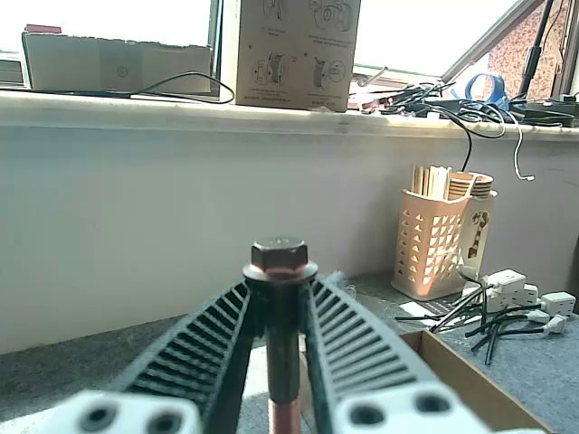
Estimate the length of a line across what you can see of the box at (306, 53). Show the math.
True size ~ 19.7 cm
Edges: (223, 50), (353, 56)
Size in the image = sqrt((353 - 223)**2 + (56 - 50)**2) = 130 px
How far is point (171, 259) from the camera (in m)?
0.510
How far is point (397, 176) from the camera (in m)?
0.692
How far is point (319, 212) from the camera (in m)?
0.621
